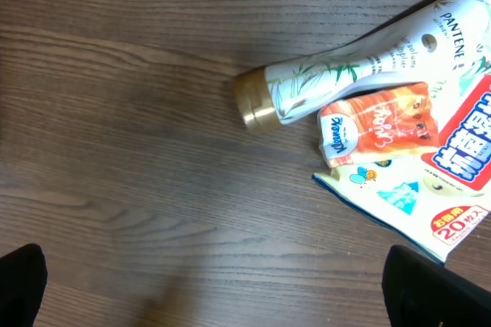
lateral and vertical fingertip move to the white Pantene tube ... 15.6 cm right; 4.6 cm up
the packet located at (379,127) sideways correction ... 12.4 cm right
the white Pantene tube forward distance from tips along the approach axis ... 13.8 cm
